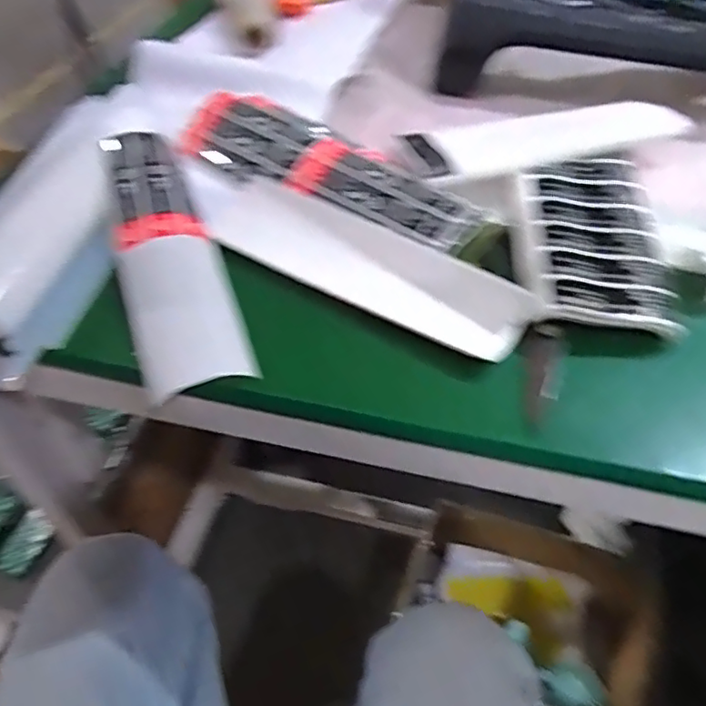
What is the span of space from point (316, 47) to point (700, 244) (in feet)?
1.61

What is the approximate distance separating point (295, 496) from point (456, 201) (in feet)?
2.60

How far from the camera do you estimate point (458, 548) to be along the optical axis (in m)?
1.04

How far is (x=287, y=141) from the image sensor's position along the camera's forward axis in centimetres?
52.4

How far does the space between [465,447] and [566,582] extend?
0.75 metres

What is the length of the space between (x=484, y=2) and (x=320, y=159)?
0.22m

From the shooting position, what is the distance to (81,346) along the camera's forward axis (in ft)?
1.34

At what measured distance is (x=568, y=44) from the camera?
1.866 ft

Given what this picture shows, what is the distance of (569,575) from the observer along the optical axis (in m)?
1.01

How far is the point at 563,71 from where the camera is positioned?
59.0 centimetres

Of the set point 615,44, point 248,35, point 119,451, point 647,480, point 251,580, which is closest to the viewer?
point 647,480

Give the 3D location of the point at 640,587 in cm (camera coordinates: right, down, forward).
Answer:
(44.5, 36.3, 97.3)

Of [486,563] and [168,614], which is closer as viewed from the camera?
[168,614]

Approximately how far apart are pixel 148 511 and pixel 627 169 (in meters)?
0.77

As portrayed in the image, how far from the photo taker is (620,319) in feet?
1.33

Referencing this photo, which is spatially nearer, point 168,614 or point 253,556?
point 168,614

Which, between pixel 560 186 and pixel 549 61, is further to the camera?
pixel 549 61

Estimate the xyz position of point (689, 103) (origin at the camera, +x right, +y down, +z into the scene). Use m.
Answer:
(0.316, -0.235, 0.590)

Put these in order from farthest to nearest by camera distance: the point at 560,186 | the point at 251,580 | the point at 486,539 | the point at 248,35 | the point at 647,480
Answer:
the point at 251,580
the point at 486,539
the point at 248,35
the point at 560,186
the point at 647,480

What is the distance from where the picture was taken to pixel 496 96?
1.987ft

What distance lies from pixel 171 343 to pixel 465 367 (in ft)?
0.67

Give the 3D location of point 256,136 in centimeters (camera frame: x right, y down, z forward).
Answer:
(-8.2, -18.3, 52.9)

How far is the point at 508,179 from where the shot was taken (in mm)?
498
